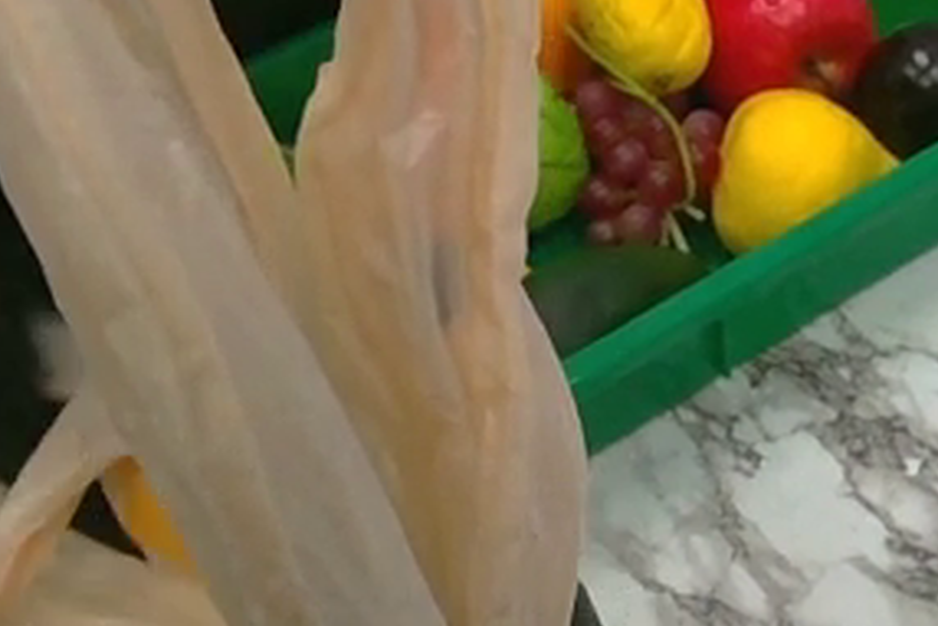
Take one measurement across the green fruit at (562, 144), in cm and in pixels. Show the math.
Physical size ≈ 4.7 cm
Edges: (557, 216), (566, 99)
Size in pixels = sqrt((566 - 557)^2 + (216 - 99)^2) = 117 px
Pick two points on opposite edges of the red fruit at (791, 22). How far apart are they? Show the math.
Physical size ≈ 6.5 cm
Edges: (713, 32), (870, 14)
Size in pixels = sqrt((870 - 713)^2 + (32 - 14)^2) = 158 px
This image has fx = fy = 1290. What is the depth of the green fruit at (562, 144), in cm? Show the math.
Distance = focal length * physical size / size in pixels = 1290 * 4.7 / 117 = 51.8 cm
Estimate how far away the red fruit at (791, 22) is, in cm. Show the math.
Distance = focal length * physical size / size in pixels = 1290 * 6.5 / 158 = 53.1 cm
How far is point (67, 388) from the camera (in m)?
0.22
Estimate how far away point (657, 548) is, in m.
0.45
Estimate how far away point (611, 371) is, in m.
0.43
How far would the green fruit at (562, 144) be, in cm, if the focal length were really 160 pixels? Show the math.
Distance = focal length * physical size / size in pixels = 160 * 4.7 / 117 = 6.4 cm
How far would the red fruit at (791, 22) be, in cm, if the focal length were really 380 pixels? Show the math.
Distance = focal length * physical size / size in pixels = 380 * 6.5 / 158 = 15.6 cm
